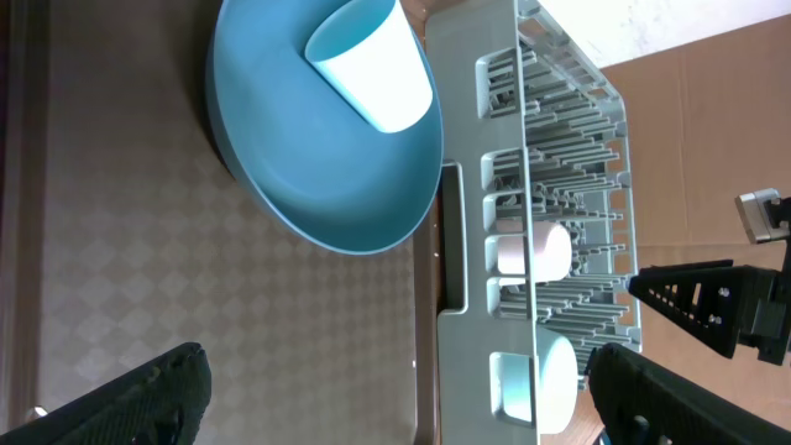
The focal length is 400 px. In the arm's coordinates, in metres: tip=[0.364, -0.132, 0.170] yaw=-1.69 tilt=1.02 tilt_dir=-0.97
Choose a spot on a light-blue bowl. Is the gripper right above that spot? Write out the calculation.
Light-blue bowl: pixel (341, 177)
Going straight down, the gripper lands at: (131, 315)
Error right in the image ≈ 0.138 m
Error up in the image ≈ 0.100 m
Image right, in the arm's axes = (cos(yaw), sin(yaw)) = (cos(-1.69), sin(-1.69)) = (-0.119, -0.993)
Image up, in the arm's axes = (-sin(yaw), cos(yaw)) = (0.993, -0.119)
Move = error right · image right + error up · image up = 0.138 · (-0.119, -0.993) + 0.100 · (0.993, -0.119) = (0.083, -0.149) m
Target = tip + move = (0.364, -0.132) + (0.083, -0.149) = (0.447, -0.281) m
Length of the move = √(0.083² + (-0.149)²) = 0.171 m
Lined up (within 0.02 m)? 0.171 ≥ 0.02, so no
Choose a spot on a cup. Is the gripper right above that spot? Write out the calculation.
Cup: pixel (361, 50)
Going straight down, the gripper lands at: (131, 315)
Error right in the image ≈ 0.102 m
Error up in the image ≈ 0.172 m
Image right, in the arm's axes = (cos(yaw), sin(yaw)) = (cos(-1.69), sin(-1.69)) = (-0.119, -0.993)
Image up, in the arm's axes = (-sin(yaw), cos(yaw)) = (0.993, -0.119)
Move = error right · image right + error up · image up = 0.102 · (-0.119, -0.993) + 0.172 · (0.993, -0.119) = (0.159, -0.122) m
Target = tip + move = (0.364, -0.132) + (0.159, -0.122) = (0.523, -0.254) m
Length of the move = √(0.159² + (-0.122)²) = 0.200 m
Lined up (within 0.02 m)? 0.200 ≥ 0.02, so no
